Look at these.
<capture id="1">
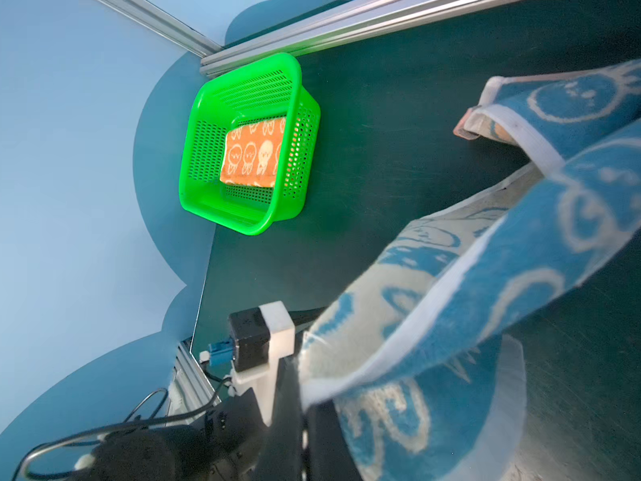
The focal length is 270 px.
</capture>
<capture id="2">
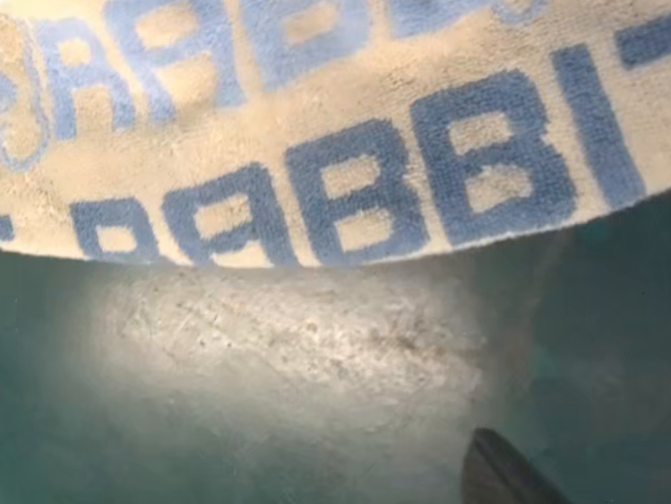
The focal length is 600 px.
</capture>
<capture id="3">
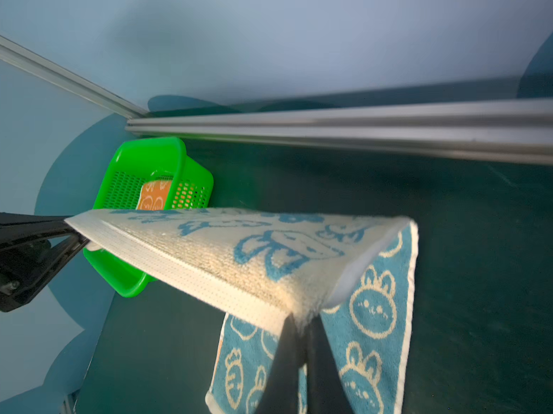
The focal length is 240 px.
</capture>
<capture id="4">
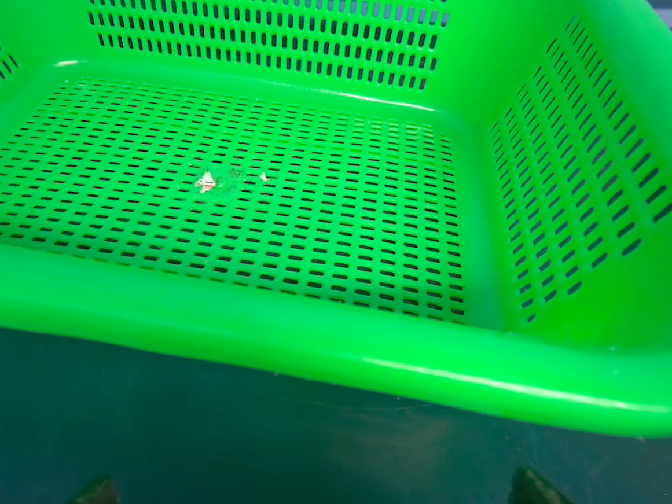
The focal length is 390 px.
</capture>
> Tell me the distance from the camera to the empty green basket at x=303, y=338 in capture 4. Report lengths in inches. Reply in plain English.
About 3.4 inches from the camera.
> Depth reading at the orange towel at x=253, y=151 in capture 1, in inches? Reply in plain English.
Its depth is about 21.4 inches.
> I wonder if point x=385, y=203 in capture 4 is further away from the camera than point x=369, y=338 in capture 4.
yes
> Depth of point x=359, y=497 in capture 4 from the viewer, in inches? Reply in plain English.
5.6 inches or so.
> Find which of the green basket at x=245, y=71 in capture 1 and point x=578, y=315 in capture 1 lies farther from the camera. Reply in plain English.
The green basket at x=245, y=71 in capture 1 is more distant.
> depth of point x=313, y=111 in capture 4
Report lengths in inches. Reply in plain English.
10.7 inches or so.
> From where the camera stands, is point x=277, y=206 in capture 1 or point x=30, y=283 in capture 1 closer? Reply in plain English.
Point x=277, y=206 in capture 1 is nearer the lens.
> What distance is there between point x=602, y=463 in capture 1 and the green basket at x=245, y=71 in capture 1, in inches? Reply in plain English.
About 23.9 inches.
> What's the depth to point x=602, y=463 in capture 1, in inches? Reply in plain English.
It's about 9.6 inches away.
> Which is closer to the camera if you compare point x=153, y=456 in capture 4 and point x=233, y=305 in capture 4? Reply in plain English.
It's point x=233, y=305 in capture 4.
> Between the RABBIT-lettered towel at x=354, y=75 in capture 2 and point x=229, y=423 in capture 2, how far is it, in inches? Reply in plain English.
The distance is about 5.8 inches.
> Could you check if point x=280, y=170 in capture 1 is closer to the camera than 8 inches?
no
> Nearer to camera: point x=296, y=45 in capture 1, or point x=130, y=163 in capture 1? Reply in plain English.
Point x=296, y=45 in capture 1 sits closer.
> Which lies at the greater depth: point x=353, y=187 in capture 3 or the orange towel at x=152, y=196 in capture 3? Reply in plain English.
It's the orange towel at x=152, y=196 in capture 3.
